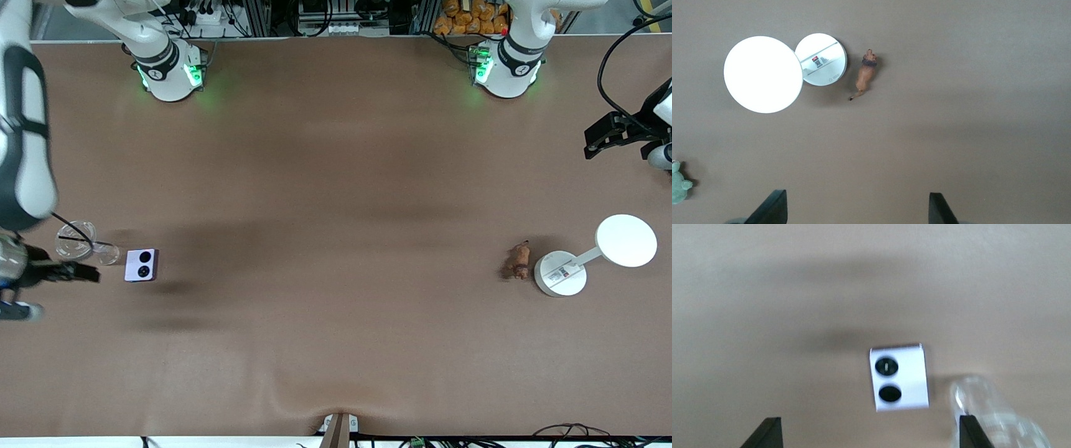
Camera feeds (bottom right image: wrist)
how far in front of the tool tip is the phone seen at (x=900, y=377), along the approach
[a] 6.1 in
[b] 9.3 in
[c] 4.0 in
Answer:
[b] 9.3 in
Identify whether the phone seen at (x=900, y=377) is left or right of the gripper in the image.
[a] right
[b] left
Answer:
[a] right
